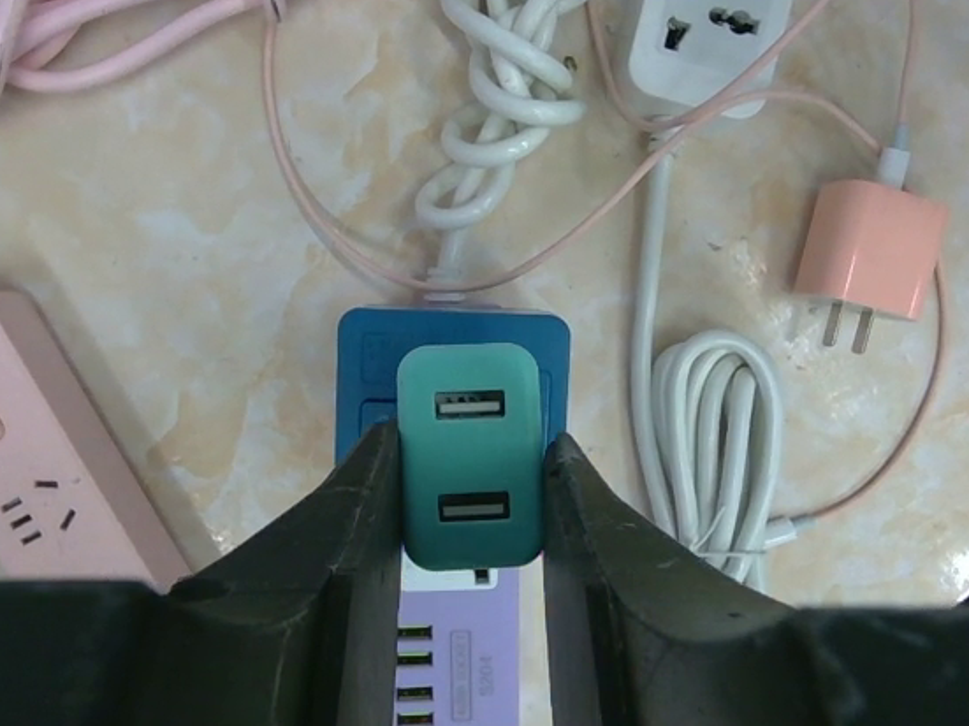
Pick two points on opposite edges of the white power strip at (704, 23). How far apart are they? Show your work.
Actual size ≈ 5.4 cm
Edges: (628, 23), (786, 23)
Size in the image = 786 − 628 = 158 px
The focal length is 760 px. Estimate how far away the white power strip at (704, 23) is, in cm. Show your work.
Distance = focal length × actual size ÷ size in the image = 760 × 5.4 ÷ 158 = 26.0 cm
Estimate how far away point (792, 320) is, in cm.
29.1
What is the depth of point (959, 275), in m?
0.294
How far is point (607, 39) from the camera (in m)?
0.277
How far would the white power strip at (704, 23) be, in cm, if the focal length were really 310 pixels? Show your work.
Distance = focal length × actual size ÷ size in the image = 310 × 5.4 ÷ 158 = 10.6 cm
